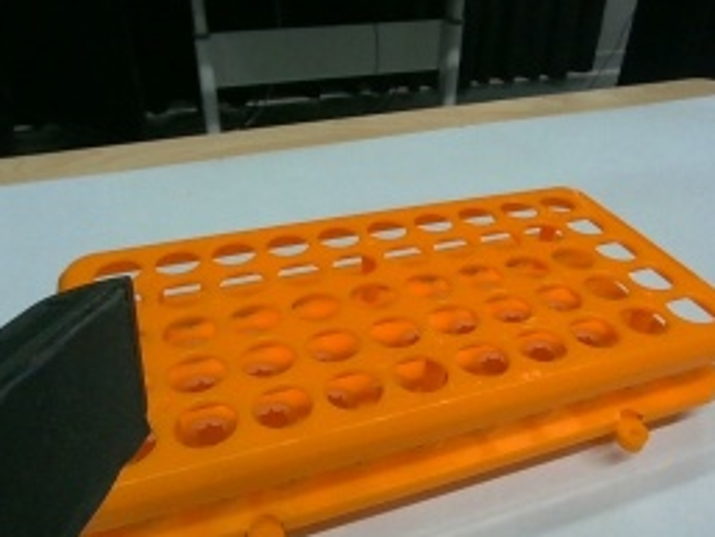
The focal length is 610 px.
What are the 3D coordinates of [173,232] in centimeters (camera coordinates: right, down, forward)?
(-10.7, -2.1, 35.8)

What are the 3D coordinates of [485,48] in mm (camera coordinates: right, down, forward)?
(508, -868, 2381)

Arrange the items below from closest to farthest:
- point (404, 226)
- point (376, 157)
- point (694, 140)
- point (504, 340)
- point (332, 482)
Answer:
point (332, 482) < point (504, 340) < point (404, 226) < point (376, 157) < point (694, 140)

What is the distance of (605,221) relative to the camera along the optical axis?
0.281 meters

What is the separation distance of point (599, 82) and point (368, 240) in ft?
8.647

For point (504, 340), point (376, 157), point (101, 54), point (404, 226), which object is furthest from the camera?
point (101, 54)

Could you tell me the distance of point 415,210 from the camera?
286 millimetres

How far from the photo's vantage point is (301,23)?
196.3cm

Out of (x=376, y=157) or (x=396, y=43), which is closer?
(x=376, y=157)

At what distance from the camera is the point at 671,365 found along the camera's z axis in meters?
0.209

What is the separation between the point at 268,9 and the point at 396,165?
164.7 cm

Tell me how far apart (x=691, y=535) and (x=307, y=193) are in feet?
0.940

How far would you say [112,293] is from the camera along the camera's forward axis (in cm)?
8.2

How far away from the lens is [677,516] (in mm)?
206

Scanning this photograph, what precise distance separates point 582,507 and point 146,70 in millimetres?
2121

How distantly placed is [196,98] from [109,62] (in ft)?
1.870

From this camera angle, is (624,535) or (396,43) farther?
(396,43)

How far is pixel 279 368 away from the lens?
0.204 m

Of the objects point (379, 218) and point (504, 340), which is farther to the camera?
point (379, 218)

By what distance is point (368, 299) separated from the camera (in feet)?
0.777

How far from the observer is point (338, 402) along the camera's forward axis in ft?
0.639

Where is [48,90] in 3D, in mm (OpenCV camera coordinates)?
(-871, -503, 1744)

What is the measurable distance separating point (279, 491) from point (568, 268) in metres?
0.155
